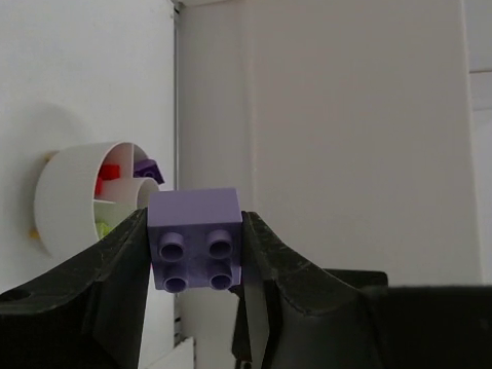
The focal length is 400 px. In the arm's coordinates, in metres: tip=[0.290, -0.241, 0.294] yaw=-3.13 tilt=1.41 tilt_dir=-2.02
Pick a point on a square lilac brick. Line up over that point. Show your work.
Square lilac brick: pixel (194, 225)
Spot straight below the gripper: left of the picture
Offset right in the picture ≈ -0.016 m (measured in the arm's xy plane; from this camera angle, the point appears right of the landing spot)
Offset up in the picture ≈ -0.004 m
Picture right, in the arm's axes = (cos(yaw), sin(yaw)) = (cos(-3.13), sin(-3.13)) = (-1.000, -0.012)
Picture up, in the arm's axes = (-sin(yaw), cos(yaw)) = (0.012, -1.000)
Move = offset right × picture right + offset up × picture up = -0.016 × (-1.000, -0.012) + (-0.004) × (0.012, -1.000) = (0.016, 0.004) m
Target = tip + move = (0.290, -0.241) + (0.016, 0.004) = (0.306, -0.237) m
Distance to move = √(0.016² + 0.004²) = 0.016 m
Lined up to begin with (within 0.02 m)? 0.016 < 0.02, so yes
